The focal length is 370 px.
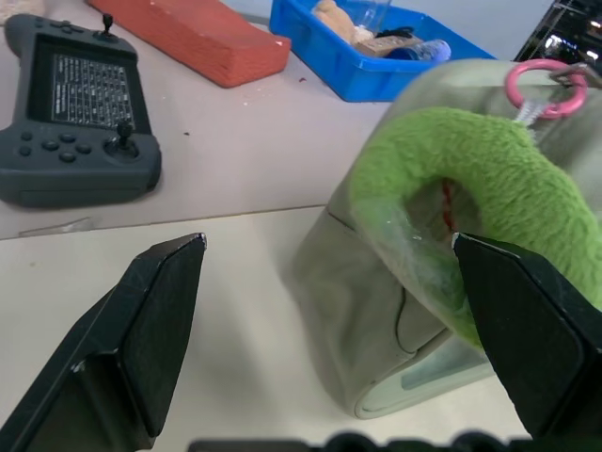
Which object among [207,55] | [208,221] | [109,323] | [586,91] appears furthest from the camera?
[207,55]

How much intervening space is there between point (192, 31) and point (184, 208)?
0.713 feet

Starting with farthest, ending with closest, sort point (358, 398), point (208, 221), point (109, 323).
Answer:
point (208, 221) → point (358, 398) → point (109, 323)

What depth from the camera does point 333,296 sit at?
0.648 ft

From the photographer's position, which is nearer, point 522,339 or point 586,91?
point 522,339

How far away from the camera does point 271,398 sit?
0.193m

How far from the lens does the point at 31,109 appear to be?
22.6 cm

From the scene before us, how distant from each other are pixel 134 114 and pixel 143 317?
9.52 inches

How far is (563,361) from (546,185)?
49 millimetres

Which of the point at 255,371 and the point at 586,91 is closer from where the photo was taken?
the point at 586,91

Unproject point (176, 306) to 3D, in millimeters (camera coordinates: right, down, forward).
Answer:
(-27, 17, 81)

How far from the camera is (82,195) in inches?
8.51

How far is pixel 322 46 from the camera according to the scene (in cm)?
45.8

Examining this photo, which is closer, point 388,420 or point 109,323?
point 109,323

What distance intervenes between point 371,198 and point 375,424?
14.2 centimetres

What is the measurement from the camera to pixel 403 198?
11.8cm

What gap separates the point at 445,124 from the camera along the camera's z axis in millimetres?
110

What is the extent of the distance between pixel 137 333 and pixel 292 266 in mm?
185

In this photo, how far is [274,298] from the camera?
0.742 ft

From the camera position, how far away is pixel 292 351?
0.210 metres

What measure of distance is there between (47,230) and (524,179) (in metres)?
0.234

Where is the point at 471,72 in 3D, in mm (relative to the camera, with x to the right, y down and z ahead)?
(59, -53, 126)

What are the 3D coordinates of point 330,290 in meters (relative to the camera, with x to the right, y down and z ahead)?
(0.016, 0.033, 0.201)
